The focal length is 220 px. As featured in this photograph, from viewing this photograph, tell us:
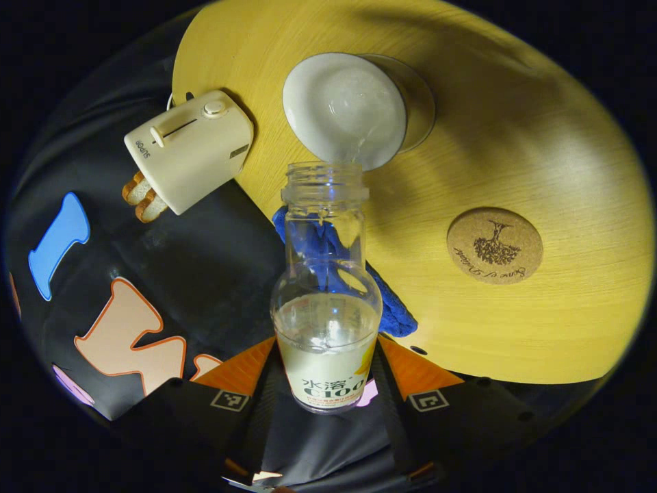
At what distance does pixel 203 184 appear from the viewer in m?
0.295

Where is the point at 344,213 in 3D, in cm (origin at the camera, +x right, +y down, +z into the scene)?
(0.7, -1.6, 9.2)

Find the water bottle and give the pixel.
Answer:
(326, 301)

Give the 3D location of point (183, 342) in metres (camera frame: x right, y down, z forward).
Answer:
(-0.301, 0.223, 0.341)

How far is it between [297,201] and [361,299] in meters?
0.058

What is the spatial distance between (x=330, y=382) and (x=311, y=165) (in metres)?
0.125

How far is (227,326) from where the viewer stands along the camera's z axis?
0.405 meters

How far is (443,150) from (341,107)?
0.082 metres

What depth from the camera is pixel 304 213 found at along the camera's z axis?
3.56 inches

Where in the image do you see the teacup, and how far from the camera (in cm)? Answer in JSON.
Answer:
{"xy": [344, 109], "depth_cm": 12.0}

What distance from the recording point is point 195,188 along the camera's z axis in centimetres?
28.3

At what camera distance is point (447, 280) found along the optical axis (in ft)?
0.753

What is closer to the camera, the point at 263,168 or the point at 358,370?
the point at 358,370

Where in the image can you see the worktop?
(541, 157)

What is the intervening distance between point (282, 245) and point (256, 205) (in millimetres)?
127

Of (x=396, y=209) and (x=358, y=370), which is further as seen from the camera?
(x=396, y=209)

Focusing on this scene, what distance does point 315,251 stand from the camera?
9.4 cm

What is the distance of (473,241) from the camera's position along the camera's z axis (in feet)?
0.534

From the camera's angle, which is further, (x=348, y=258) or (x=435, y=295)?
(x=435, y=295)

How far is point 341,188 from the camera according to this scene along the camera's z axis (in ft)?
0.291
